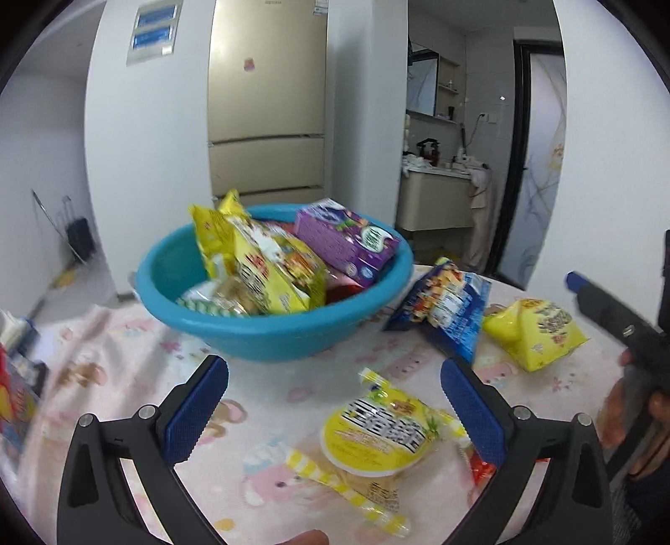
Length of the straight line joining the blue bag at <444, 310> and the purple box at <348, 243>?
11.6 cm.

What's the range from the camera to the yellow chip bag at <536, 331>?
20.7 cm.

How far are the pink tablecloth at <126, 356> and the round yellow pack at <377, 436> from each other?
27.8 cm.

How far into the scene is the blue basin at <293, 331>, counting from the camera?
16.7 cm.

